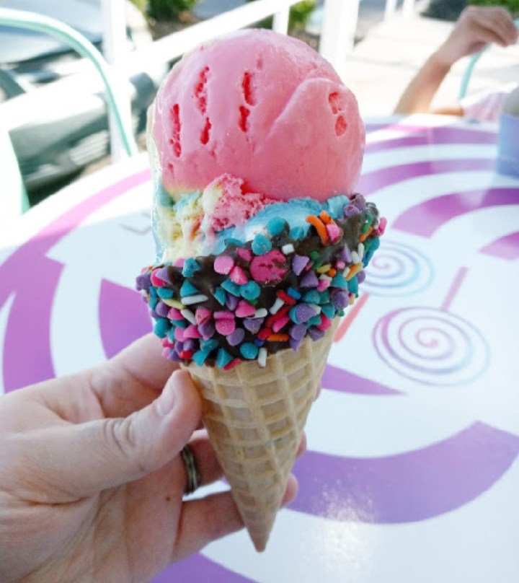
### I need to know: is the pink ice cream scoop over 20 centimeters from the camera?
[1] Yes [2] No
1

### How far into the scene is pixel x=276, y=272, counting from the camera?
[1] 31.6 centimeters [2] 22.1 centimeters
1

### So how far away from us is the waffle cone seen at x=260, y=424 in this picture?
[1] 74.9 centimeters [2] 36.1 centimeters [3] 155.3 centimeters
2

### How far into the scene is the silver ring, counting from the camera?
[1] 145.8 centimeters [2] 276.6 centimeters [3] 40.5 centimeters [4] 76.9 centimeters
3

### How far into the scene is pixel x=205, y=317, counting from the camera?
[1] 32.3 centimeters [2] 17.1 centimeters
1

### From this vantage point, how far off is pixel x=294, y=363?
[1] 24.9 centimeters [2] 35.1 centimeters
2

